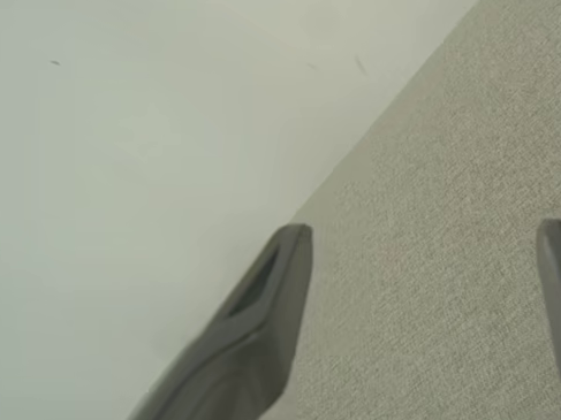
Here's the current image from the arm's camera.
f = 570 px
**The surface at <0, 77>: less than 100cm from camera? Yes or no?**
Yes.

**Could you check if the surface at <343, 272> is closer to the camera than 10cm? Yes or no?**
No.

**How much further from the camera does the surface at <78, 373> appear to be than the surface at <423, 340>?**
70.8cm.

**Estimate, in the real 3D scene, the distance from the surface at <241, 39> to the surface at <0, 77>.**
25.1cm.

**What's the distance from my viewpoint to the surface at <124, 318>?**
86.4cm.

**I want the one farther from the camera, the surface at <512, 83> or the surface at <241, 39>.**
The surface at <241, 39>.

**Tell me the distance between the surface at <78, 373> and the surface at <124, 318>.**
14.9cm.

